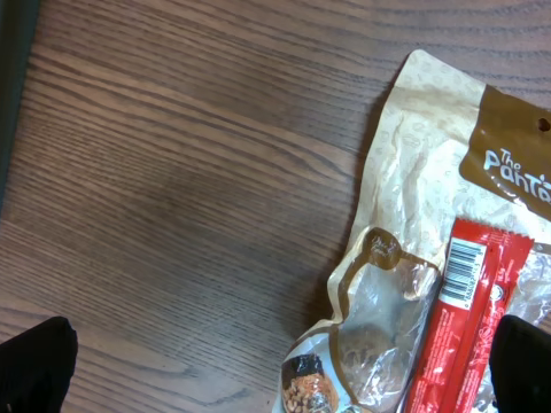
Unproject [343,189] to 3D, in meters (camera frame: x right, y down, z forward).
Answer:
(0.040, -0.010, 0.217)

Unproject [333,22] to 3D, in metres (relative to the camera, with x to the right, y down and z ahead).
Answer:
(0.032, -0.102, 0.206)

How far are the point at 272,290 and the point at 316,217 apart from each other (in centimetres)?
5.3

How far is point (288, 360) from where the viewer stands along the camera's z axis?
0.206 metres

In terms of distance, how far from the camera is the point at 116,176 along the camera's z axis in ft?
0.755

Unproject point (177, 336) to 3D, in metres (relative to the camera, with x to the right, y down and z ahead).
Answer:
(-0.064, 0.084, 0.240)

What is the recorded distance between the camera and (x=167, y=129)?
0.731ft

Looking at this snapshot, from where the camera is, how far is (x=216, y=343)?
23.8 cm

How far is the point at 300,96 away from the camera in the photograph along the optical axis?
0.213 meters

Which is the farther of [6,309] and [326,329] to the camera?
[6,309]

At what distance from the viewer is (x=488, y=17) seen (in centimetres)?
19.8

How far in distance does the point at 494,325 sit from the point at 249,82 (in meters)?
0.181

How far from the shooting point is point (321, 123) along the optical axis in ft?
0.701

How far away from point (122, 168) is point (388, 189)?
15.8 cm

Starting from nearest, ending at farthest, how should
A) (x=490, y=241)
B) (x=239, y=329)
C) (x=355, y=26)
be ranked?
(x=490, y=241) < (x=355, y=26) < (x=239, y=329)

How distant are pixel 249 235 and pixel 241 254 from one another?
1.3cm

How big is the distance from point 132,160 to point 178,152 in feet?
0.098

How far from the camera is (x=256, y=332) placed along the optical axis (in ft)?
0.769

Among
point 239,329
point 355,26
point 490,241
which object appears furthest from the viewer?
point 239,329

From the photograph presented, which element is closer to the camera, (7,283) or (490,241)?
(490,241)

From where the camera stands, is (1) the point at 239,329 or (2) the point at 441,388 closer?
(2) the point at 441,388

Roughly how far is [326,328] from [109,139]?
0.171 metres

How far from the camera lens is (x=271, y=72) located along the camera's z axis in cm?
21.3
